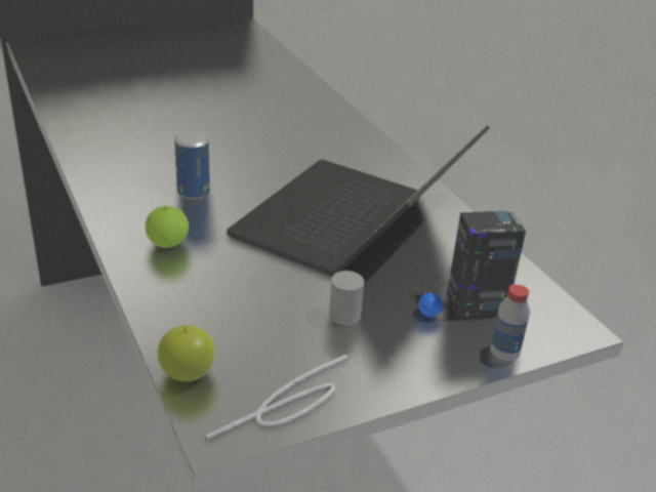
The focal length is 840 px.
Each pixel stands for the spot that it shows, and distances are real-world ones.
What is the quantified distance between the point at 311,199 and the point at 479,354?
1.675 ft

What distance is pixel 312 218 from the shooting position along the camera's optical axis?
5.246 ft

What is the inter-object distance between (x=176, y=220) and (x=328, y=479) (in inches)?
38.93

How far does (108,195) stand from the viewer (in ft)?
5.426

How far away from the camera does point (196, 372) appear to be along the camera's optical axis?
1194 mm

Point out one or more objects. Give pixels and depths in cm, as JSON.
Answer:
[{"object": "can", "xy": [192, 164], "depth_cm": 161.1}, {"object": "cylinder", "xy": [345, 297], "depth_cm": 132.5}, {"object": "ball", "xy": [431, 304], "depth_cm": 136.3}]

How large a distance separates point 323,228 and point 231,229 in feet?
0.563

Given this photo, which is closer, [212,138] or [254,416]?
[254,416]

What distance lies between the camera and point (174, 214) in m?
1.482

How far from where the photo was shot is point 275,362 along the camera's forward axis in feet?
4.177

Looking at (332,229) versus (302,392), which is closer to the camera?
(302,392)

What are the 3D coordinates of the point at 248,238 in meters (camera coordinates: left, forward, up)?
(0.145, 1.532, 0.014)

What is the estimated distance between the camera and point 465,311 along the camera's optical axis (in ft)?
4.546

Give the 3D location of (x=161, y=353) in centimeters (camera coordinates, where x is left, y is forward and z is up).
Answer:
(23.7, 119.4, -15.2)

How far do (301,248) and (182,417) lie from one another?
0.446m

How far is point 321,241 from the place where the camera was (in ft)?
5.037

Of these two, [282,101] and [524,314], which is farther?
[282,101]

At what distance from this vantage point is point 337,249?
59.76 inches
